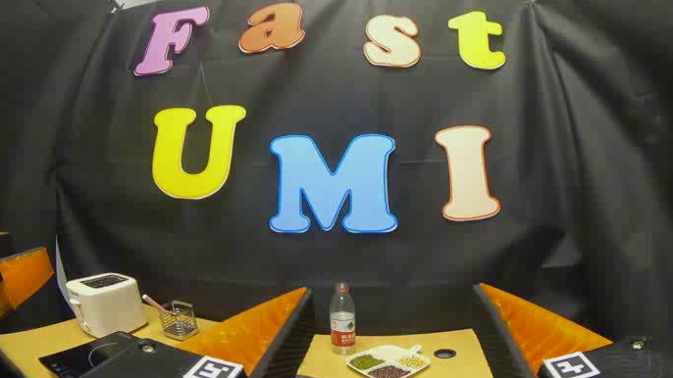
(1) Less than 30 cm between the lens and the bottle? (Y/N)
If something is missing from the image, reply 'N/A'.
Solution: N
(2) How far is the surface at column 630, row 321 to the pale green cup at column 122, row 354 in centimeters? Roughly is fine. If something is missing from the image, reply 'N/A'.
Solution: N/A
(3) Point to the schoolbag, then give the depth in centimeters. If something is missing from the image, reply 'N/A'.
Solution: N/A
